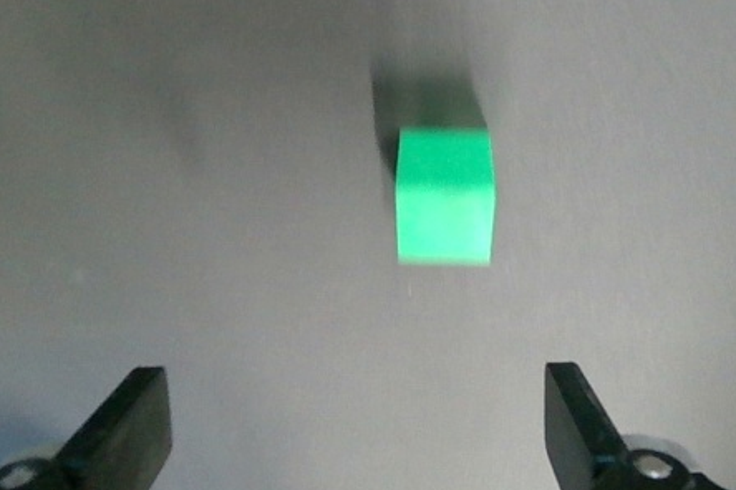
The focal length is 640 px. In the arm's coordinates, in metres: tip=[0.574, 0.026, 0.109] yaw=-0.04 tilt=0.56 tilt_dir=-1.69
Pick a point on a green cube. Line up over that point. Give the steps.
Green cube: at (445, 174)
Where the gripper would land: (384, 152)
Error right in the picture ~ 0.023 m
Error up in the picture ~ 0.008 m (measured parallel to the ground, though from here the point appears below the landing spot)
Picture right, in the arm's axes = (cos(yaw), sin(yaw)) = (cos(-0.04), sin(-0.04)) = (0.999, -0.040)
Picture up, in the arm's axes = (-sin(yaw), cos(yaw)) = (0.040, 0.999)
Move = error right * picture right + error up * picture up = 0.023 * (0.999, -0.040) + 0.008 * (0.040, 0.999) = (0.023, 0.007) m
Target = tip + move = (0.574, 0.026) + (0.023, 0.007) = (0.597, 0.033) m
Distance to move = sqrt(0.023**2 + 0.007**2) = 0.024 m
Already lined up (within 0.02 m)? 0.024 >= 0.02, so no
